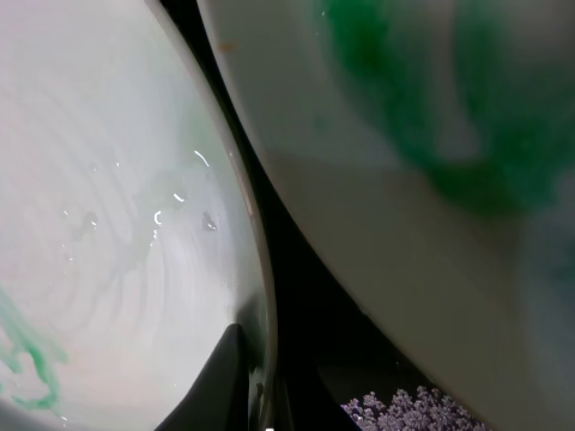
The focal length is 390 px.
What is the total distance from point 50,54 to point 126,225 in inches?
1.71

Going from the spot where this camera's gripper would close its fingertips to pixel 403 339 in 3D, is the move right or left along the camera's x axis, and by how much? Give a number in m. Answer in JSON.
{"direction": "right", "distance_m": 0.032}

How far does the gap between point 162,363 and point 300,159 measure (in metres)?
0.074

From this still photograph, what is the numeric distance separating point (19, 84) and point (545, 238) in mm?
116

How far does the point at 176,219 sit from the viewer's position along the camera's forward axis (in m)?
0.090

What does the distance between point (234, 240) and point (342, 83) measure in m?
0.040

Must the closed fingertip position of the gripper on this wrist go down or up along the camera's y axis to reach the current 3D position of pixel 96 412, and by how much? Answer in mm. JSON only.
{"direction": "down", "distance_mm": 33}

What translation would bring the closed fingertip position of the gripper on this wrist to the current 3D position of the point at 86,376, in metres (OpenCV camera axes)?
(-0.057, 0.018, 0.027)

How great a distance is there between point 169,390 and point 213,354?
46 millimetres

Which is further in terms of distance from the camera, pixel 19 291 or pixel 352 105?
pixel 19 291

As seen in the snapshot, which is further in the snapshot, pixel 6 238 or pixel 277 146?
pixel 6 238

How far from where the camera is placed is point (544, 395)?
76mm

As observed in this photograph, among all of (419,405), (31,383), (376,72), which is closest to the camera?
(376,72)

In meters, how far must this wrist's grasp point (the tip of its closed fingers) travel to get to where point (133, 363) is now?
0.043

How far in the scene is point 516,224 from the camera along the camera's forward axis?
6.6 centimetres

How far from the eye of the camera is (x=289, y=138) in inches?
2.86

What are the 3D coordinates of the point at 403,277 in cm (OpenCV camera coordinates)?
(2.2, 1.2, 7.6)

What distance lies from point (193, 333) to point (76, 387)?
59mm

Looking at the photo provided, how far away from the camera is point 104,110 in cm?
8.5

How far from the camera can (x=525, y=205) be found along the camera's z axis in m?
0.065

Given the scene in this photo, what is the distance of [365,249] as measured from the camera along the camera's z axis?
0.253 feet

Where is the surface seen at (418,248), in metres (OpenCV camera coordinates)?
(0.024, 0.006, 0.073)

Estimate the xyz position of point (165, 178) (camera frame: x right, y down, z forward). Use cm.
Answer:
(-2.8, -0.8, 8.7)

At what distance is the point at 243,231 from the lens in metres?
0.084

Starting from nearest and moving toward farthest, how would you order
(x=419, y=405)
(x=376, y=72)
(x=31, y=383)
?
(x=376, y=72), (x=419, y=405), (x=31, y=383)

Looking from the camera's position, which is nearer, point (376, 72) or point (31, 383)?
point (376, 72)

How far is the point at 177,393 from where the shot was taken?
0.111 meters
